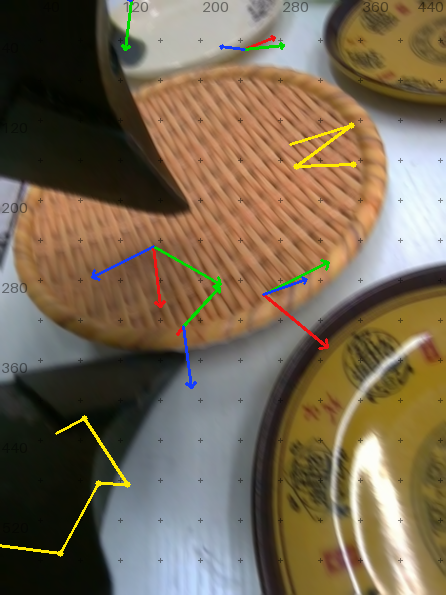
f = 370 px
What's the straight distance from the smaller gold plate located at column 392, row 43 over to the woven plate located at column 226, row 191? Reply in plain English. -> Just about 14.7 centimeters.
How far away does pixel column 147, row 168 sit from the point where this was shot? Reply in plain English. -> Its depth is about 10.0 centimeters.
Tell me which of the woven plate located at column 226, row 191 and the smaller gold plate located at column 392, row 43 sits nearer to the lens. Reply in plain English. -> Pretty sure it's the woven plate.
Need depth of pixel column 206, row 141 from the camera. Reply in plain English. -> Its depth is about 20.0 centimeters.
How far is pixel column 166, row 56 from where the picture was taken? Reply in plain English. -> The camera is 27.5 centimeters from pixel column 166, row 56.
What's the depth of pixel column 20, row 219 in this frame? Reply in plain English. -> That's 18.5 centimeters.
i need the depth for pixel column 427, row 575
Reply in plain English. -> Maybe 9.7 centimeters.
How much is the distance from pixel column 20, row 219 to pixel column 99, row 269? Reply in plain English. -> That's roughly 5.8 centimeters.
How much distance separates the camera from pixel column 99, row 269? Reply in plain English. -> Somewhere near 16.6 centimeters.
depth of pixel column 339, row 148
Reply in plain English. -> Pixel column 339, row 148 sits about 16.7 centimeters away.
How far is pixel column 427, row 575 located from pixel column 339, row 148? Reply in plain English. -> About 16.0 centimeters.
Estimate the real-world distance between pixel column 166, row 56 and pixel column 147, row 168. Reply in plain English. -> I get 23.0 centimeters.
